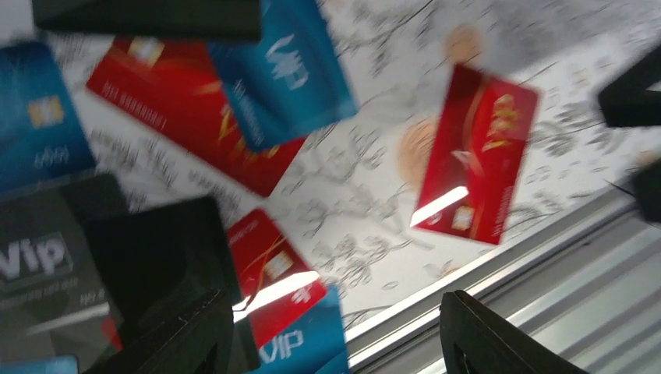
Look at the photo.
Q: lateral offset of the blue VIP card at column 44, row 149 from the gripper fingers?
(A) left 0.12 m (B) right 0.12 m
A: (A)
Q: Find the distance between the blue VIP card at column 44, row 149 and the camera.
(A) 0.13 m (B) 0.22 m (C) 0.08 m (D) 0.36 m
A: (A)
Q: Up-down offset from the TCP line to the blue VIP card at column 44, row 149, per the wrist camera?
(A) up 0.03 m (B) down 0.03 m
A: (A)
